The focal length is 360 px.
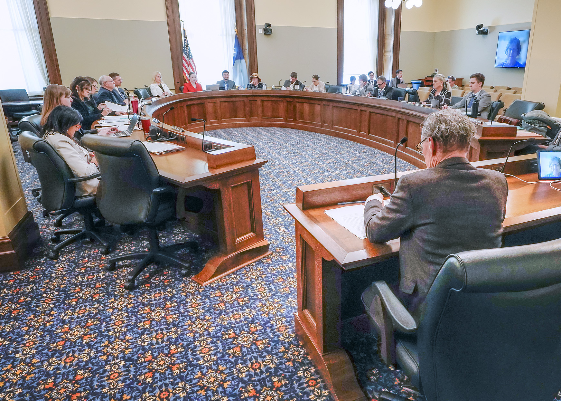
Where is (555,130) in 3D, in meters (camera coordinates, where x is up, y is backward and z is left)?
(0.75, -3.71, -2.95)

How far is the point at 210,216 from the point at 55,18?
695 cm

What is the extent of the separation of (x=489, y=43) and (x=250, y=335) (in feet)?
32.5

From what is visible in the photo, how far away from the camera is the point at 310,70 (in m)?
9.39

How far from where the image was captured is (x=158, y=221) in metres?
2.36

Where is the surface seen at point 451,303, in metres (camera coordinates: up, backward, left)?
(-0.25, -0.88, -0.42)

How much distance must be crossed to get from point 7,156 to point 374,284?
280 centimetres

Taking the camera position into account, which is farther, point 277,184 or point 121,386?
point 277,184

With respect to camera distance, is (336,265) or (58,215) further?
(58,215)

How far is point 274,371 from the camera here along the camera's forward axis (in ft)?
5.67

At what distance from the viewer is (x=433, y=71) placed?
10.7 m

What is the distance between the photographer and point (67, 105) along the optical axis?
3051mm

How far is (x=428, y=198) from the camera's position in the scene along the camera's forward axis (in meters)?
1.14

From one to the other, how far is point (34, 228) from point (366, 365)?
2.69m

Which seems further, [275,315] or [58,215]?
[58,215]

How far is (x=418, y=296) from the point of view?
4.12 feet

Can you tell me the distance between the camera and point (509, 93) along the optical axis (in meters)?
7.55

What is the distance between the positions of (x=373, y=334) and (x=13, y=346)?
183cm

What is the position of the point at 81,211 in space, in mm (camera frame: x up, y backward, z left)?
(-75, -2786, 1477)

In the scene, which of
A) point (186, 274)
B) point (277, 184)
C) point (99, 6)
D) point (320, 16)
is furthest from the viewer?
point (320, 16)

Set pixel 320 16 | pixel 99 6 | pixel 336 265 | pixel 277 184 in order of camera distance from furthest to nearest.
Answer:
pixel 320 16 → pixel 99 6 → pixel 277 184 → pixel 336 265

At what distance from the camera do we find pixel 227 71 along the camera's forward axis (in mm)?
8410

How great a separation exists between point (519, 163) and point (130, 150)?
7.77ft
